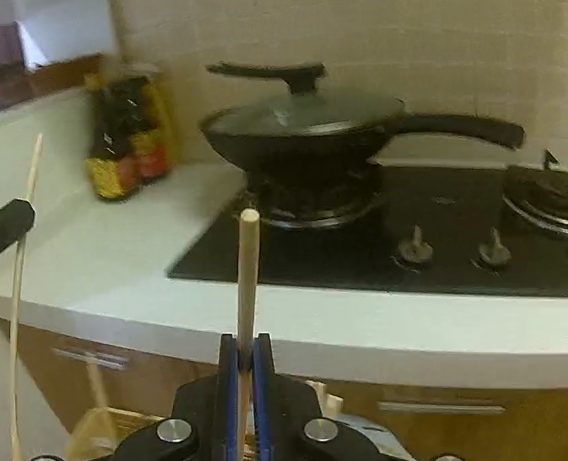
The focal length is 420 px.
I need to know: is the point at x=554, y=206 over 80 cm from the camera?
nope
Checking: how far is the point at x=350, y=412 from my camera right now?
I'd estimate 44.9 cm.
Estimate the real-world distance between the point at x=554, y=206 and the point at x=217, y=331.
~52.2 cm
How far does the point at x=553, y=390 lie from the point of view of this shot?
36.7 cm.
